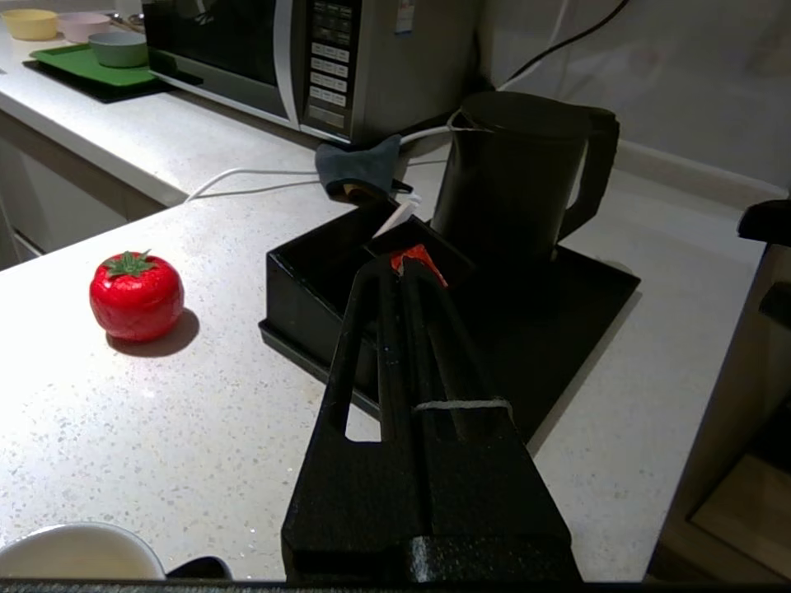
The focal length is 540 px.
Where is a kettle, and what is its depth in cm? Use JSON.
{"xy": [523, 134], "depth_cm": 44.7}
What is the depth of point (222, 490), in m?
0.366
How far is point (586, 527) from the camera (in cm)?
36.7
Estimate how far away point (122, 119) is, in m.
0.871
